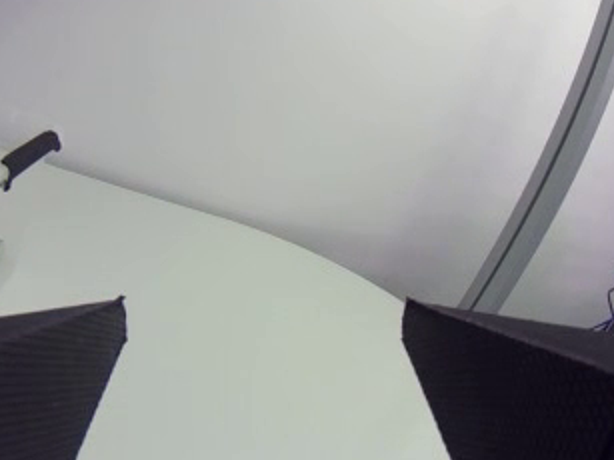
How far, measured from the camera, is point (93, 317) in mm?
83

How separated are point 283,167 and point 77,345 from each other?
2.464ft

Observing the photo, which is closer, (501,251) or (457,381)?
(457,381)

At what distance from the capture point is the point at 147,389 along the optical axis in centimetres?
40.5

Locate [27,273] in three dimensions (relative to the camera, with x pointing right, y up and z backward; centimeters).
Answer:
(-32.5, -5.6, -45.9)

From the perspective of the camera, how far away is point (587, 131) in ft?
1.946

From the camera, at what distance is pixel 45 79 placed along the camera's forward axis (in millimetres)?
658

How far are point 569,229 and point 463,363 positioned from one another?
111.4 centimetres

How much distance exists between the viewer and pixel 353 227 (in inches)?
35.35

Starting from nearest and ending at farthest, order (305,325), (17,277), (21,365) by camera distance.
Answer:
1. (21,365)
2. (17,277)
3. (305,325)

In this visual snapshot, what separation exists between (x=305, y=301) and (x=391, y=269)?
339mm

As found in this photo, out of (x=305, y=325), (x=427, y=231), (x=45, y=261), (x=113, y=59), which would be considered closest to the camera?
(x=45, y=261)

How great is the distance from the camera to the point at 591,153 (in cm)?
91.5

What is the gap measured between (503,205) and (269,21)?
627 mm

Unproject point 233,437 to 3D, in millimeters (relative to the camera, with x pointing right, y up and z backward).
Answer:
(-66, -197, -396)

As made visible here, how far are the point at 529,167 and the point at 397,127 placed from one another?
0.340m

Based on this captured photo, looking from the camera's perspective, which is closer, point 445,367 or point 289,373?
point 445,367

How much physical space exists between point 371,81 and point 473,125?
0.769 feet

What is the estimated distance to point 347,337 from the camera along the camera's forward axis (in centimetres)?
63.2

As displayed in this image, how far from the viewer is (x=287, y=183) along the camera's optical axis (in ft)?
2.724

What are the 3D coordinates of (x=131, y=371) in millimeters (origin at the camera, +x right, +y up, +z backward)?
(-172, -143, -414)

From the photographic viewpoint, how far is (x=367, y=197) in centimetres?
87.4

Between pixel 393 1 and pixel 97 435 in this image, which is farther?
pixel 393 1
